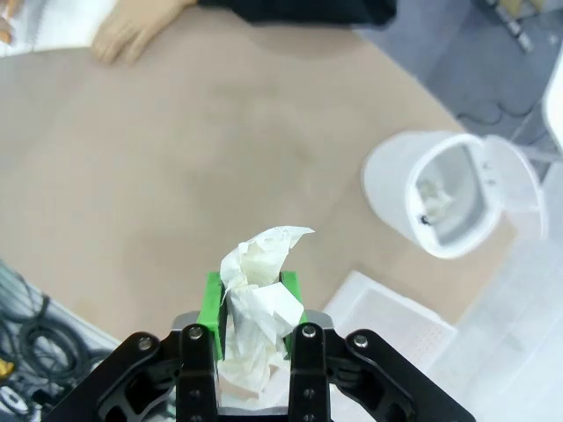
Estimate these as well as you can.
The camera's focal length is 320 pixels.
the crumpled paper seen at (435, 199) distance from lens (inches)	16
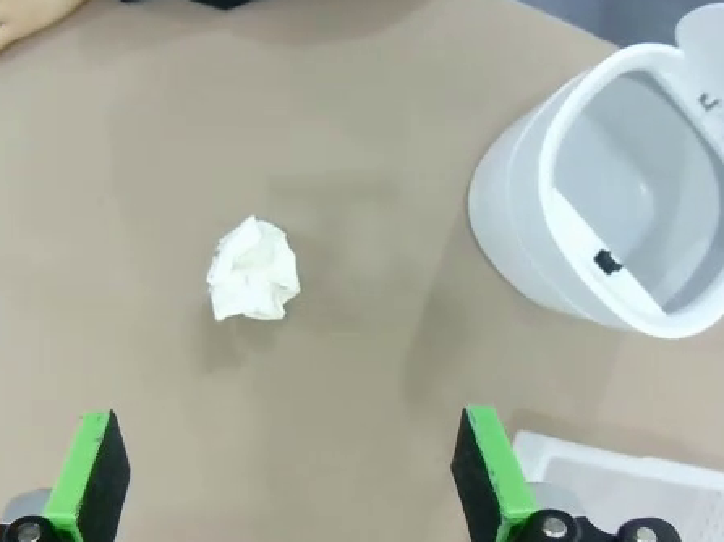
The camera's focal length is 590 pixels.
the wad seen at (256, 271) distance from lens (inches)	14
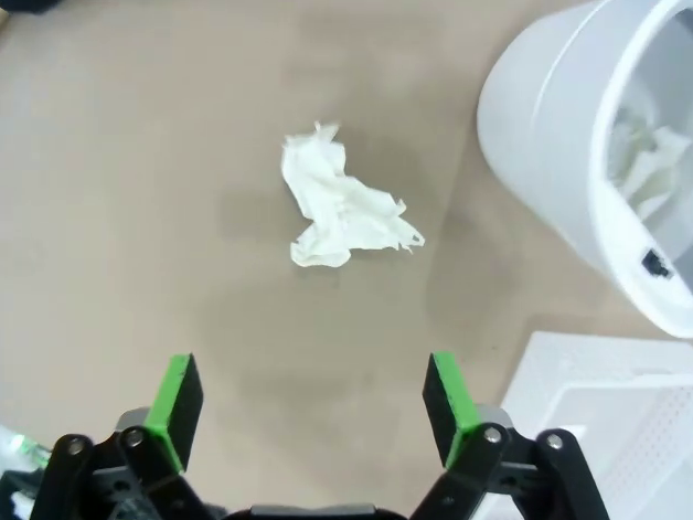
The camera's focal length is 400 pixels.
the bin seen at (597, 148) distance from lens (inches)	4
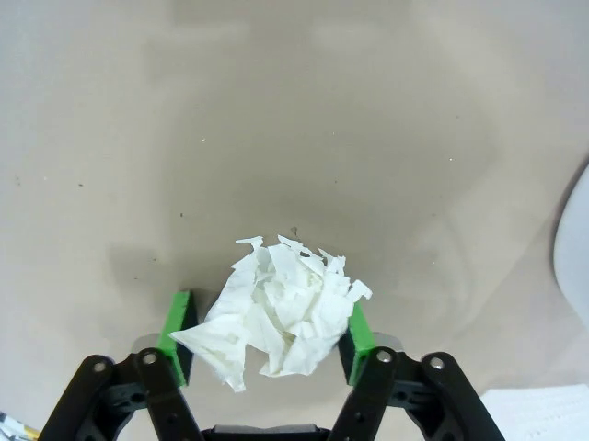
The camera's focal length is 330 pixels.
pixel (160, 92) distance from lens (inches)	4
